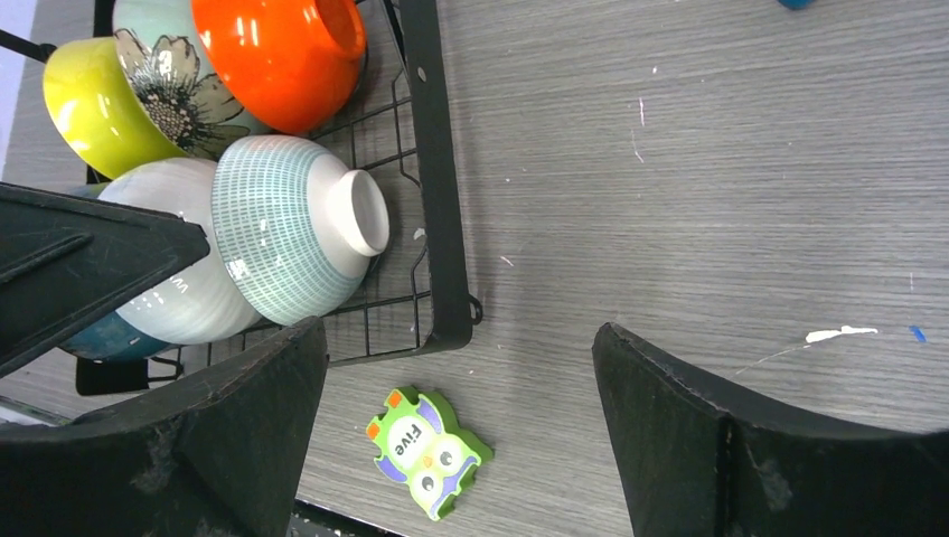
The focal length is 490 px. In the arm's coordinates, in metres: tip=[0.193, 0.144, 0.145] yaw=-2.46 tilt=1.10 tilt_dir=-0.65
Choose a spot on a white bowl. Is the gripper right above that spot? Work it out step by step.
White bowl: pixel (298, 207)
Going straight down, the gripper lands at: (566, 344)
Error right in the picture ≈ -0.107 m
Error up in the picture ≈ 0.066 m
Picture right, in the arm's axes = (cos(yaw), sin(yaw)) = (cos(-2.46), sin(-2.46)) = (-0.777, -0.630)
Picture up, in the arm's axes = (-sin(yaw), cos(yaw)) = (0.630, -0.777)
Move = error right · picture right + error up · picture up = -0.107 · (-0.777, -0.630) + 0.066 · (0.630, -0.777) = (0.125, 0.016) m
Target = tip + move = (0.193, 0.144) + (0.125, 0.016) = (0.318, 0.160) m
Distance to move = √(0.125² + 0.016²) = 0.126 m
Lined up (within 0.02 m)? 0.126 ≥ 0.02, so no
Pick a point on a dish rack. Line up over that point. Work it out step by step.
Dish rack: pixel (410, 313)
Going straight down, the gripper lands at: (566, 344)
Error right in the picture ≈ -0.101 m
Error up in the picture ≈ 0.021 m
Picture right, in the arm's axes = (cos(yaw), sin(yaw)) = (cos(-2.46), sin(-2.46)) = (-0.777, -0.630)
Picture up, in the arm's axes = (-sin(yaw), cos(yaw)) = (0.630, -0.777)
Move = error right · picture right + error up · picture up = -0.101 · (-0.777, -0.630) + 0.021 · (0.630, -0.777) = (0.092, 0.047) m
Target = tip + move = (0.193, 0.144) + (0.092, 0.047) = (0.285, 0.191) m
Distance to move = √(0.092² + 0.047²) = 0.103 m
Lined up already (within 0.02 m)? 0.103 ≥ 0.02, so no
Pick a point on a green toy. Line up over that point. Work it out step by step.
Green toy: pixel (433, 455)
Going straight down, the gripper lands at: (566, 344)
Error right in the picture ≈ -0.074 m
Error up in the picture ≈ -0.063 m
Picture right, in the arm's axes = (cos(yaw), sin(yaw)) = (cos(-2.46), sin(-2.46)) = (-0.777, -0.630)
Picture up, in the arm's axes = (-sin(yaw), cos(yaw)) = (0.630, -0.777)
Move = error right · picture right + error up · picture up = -0.074 · (-0.777, -0.630) + (-0.063) · (0.630, -0.777) = (0.018, 0.096) m
Target = tip + move = (0.193, 0.144) + (0.018, 0.096) = (0.211, 0.240) m
Distance to move = √(0.018² + 0.096²) = 0.098 m
Lined up already (within 0.02 m)? 0.098 ≥ 0.02, so no
